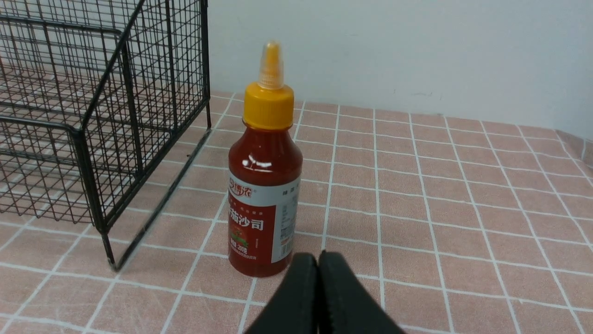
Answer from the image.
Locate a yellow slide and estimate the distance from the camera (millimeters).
There isn't a yellow slide in this view.

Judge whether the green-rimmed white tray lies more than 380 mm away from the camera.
I can't spot any green-rimmed white tray.

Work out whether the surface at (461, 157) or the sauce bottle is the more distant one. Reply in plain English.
The surface at (461, 157).

